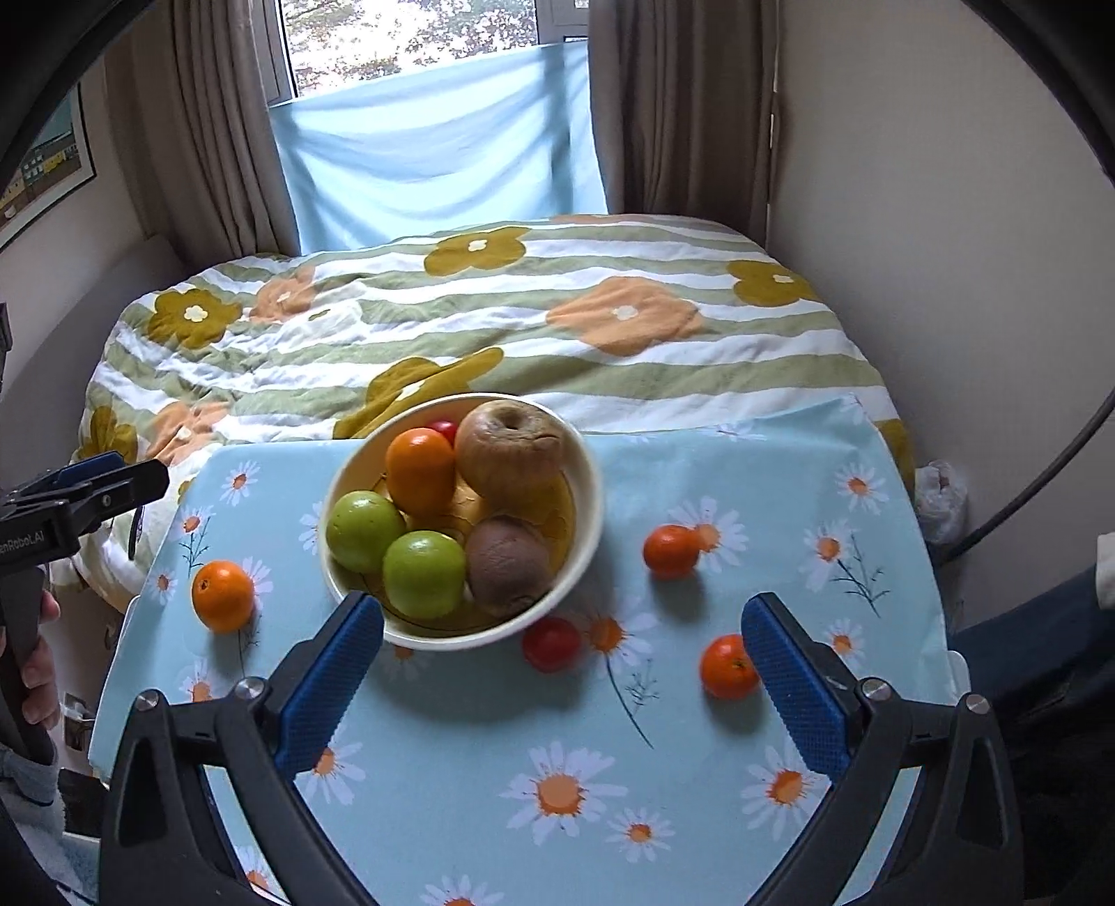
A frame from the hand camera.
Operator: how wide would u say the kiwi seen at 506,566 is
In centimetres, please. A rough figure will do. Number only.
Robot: 5
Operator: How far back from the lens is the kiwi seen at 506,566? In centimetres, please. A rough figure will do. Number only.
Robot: 23
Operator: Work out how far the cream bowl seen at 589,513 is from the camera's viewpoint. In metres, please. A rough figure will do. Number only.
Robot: 0.27
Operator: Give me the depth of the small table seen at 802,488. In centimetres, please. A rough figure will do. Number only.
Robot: 30
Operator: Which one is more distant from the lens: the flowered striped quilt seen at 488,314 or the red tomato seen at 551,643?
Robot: flowered striped quilt
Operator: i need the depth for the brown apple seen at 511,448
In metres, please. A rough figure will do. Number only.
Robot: 0.25
